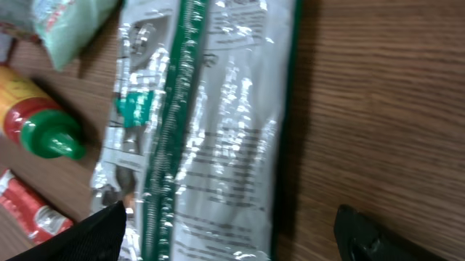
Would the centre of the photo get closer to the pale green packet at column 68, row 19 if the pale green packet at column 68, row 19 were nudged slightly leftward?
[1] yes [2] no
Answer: [2] no
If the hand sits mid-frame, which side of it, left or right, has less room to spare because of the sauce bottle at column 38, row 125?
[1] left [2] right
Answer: [1] left
